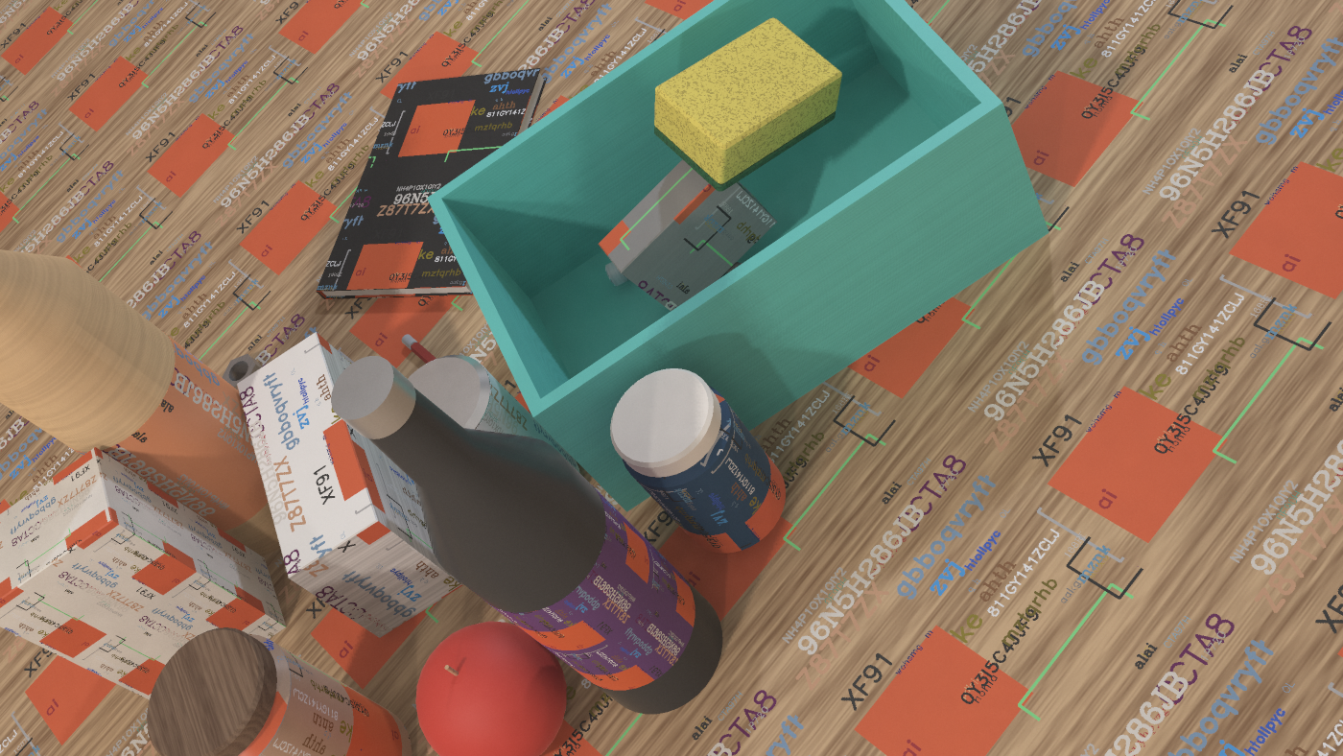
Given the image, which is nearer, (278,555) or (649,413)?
(649,413)

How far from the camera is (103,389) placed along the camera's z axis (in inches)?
33.47

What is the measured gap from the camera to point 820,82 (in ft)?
2.821

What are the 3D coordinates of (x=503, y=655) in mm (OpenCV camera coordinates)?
(-90, 148, 797)

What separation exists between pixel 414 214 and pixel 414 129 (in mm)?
86

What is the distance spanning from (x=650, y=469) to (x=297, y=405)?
26.6 centimetres

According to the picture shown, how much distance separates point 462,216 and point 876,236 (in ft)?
0.906

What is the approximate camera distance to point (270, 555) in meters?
0.998

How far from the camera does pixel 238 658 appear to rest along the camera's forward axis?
2.531 feet

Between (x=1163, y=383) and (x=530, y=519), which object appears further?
(x=1163, y=383)

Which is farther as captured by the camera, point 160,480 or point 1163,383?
point 160,480

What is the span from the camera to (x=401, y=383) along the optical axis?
1.998 feet

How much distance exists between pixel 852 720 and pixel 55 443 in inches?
27.30

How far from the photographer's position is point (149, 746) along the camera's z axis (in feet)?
3.141

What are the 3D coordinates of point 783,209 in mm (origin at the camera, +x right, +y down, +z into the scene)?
(72, -109, 965)

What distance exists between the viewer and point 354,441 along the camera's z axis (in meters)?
0.890

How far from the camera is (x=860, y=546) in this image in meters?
0.822
